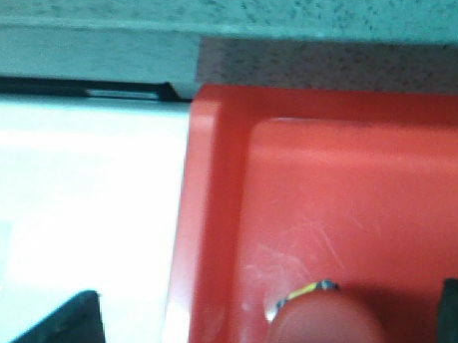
**Robot, how far forward along the gripper's axis is the red tray at pixel (x=401, y=180) from your fingertips?**
Approx. 126 millimeters.

**Sighting down the gripper, is the red tray at pixel (x=401, y=180) within 30 millimeters of that line?**
No.

